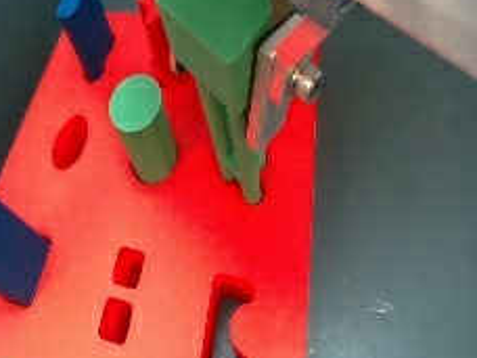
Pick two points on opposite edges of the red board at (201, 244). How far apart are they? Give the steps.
Actual size ≈ 22.5 cm
Edges: (5, 168), (307, 285)
Size in the image = √((307 - 5)² + (285 - 168)²) = 324 px
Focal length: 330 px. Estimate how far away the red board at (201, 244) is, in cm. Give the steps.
Distance = focal length × actual size / size in the image = 330 × 22.5 / 324 = 22.9 cm
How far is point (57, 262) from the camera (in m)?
0.22
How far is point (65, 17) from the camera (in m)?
0.22
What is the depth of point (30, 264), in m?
0.20
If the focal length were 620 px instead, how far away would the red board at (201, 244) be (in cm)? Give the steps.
Distance = focal length × actual size / size in the image = 620 × 22.5 / 324 = 43.1 cm
